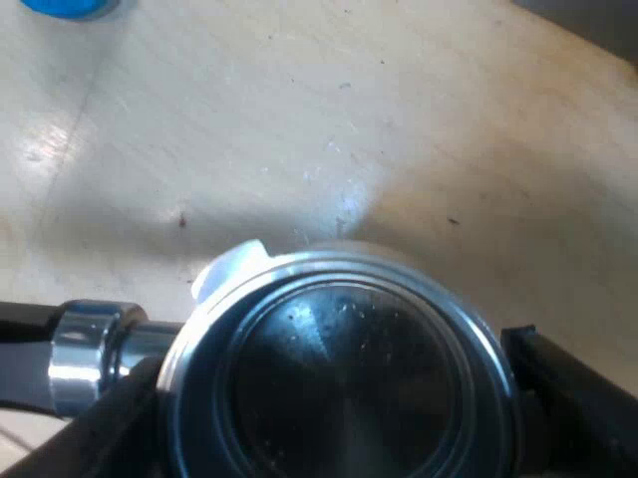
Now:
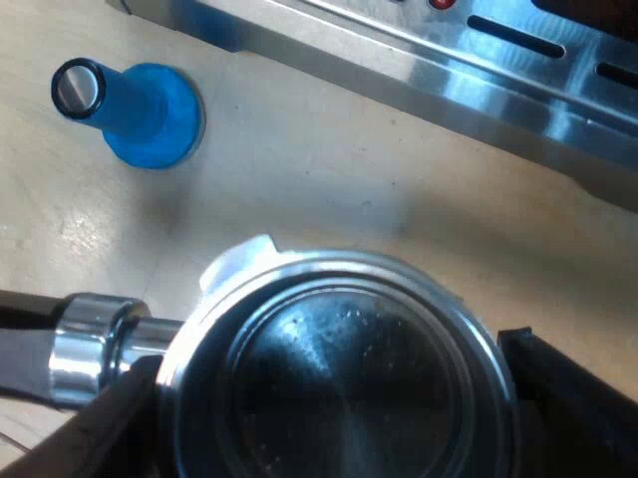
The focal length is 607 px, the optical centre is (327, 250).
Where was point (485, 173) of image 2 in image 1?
[506, 56]
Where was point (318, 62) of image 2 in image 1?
out of view
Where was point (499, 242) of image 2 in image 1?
[513, 150]
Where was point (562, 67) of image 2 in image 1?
out of view
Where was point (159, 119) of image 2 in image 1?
out of view
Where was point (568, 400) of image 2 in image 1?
on the gripper
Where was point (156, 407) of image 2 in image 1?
on the gripper
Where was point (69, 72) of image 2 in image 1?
out of view
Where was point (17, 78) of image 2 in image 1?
out of view
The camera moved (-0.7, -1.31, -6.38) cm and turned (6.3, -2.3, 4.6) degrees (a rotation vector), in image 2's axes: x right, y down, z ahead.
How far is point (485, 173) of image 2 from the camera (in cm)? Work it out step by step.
Same point in image 1: (506, 56)
Lens distortion: small
Without the rotation = (506, 56) rotated by (-6.3, 2.3, -4.6) degrees = (514, 111)
Disparity in y = 111 − 173 = -62 px
Pixels from centre = 111 − 250 = -139 px
Depth = (focal length × move down − pixels from centre × move ahead) / disparity = (607 × (-1.31) − (-139) × (-6.38)) / (-62) = (-795.17 − 886.82) / (-62) = -1681.99 / (-62) = 27.1 cm
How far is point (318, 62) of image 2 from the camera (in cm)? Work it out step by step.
Same point in image 1: out of view, so can't triangulate
Depth ≈ 24.9 cm
